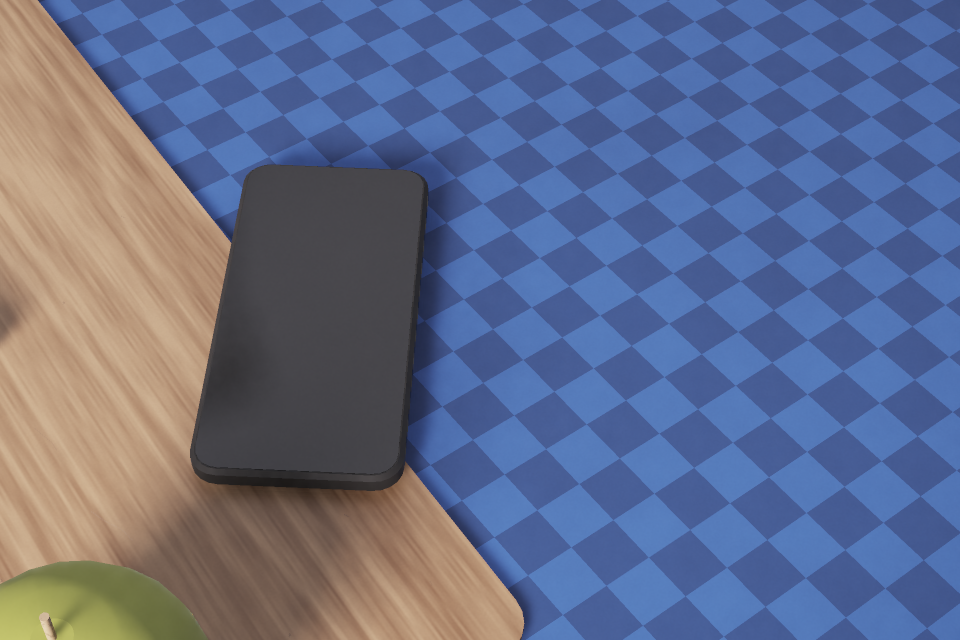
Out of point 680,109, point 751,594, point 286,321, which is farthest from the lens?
point 680,109

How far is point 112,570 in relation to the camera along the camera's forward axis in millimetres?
420

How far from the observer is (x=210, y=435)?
0.514 m

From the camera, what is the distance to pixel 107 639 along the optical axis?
0.397m

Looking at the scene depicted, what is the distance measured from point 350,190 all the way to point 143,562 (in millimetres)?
168

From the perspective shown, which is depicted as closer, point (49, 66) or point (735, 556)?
point (735, 556)

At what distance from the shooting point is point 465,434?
0.529 meters

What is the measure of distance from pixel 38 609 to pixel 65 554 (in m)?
0.093

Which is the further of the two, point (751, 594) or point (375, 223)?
point (375, 223)

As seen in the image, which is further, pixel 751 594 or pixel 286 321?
pixel 286 321

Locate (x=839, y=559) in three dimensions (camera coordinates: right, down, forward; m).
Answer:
(0.114, 0.076, 0.499)

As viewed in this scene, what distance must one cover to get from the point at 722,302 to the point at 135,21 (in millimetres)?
283

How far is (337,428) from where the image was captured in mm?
517

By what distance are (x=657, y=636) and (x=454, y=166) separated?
0.710 feet

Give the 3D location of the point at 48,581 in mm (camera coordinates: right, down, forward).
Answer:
(-113, 68, 411)

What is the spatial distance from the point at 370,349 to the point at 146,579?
0.140 m

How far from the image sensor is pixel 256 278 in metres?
0.560

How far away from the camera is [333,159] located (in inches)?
24.24

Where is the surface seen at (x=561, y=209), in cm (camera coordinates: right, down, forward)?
(3.1, -4.2, 60.0)

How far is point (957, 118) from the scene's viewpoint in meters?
0.638

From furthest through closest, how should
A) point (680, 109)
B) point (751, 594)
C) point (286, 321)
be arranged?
point (680, 109) → point (286, 321) → point (751, 594)

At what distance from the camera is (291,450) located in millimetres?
510

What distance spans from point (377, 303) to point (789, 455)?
15.1 cm
